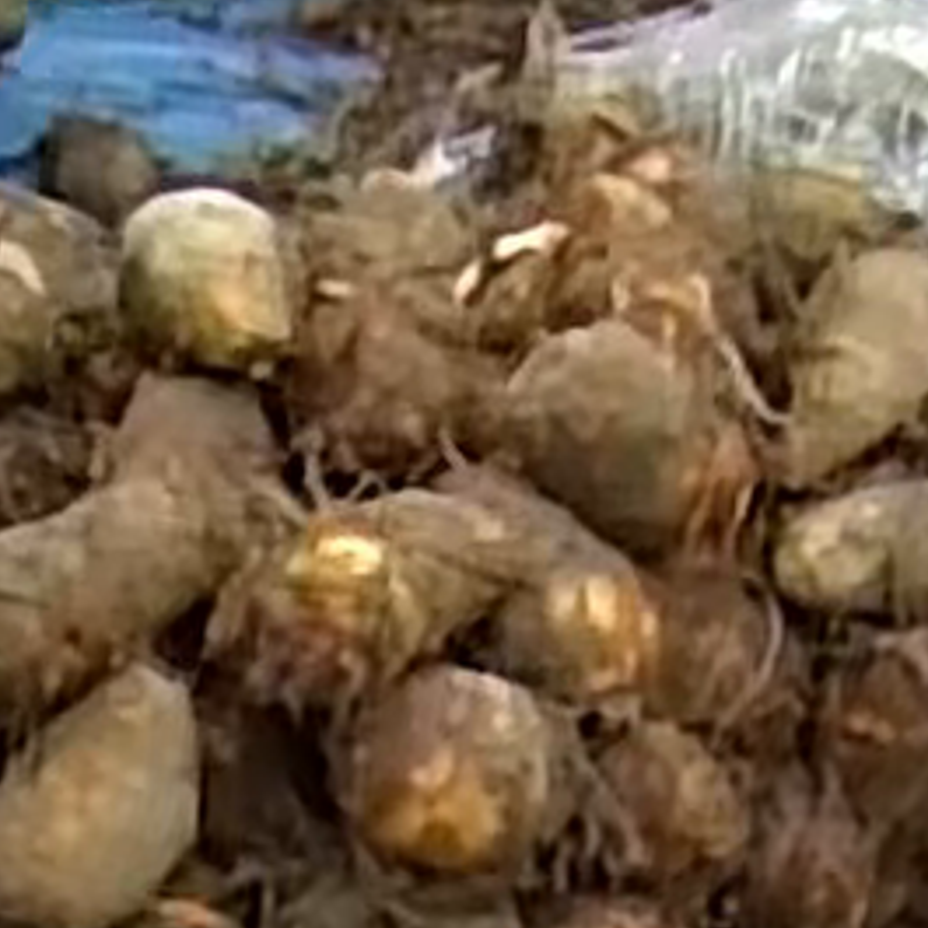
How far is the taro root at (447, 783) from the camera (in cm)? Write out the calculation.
Edges: (335, 769), (555, 769)
Real size ~ 4.0 cm
Apparent size = 555 - 335 = 220 px
Focal length ~ 2490 px
Depth = focal length * real size / apparent size = 2490 * 4.0 / 220 = 45.3 cm
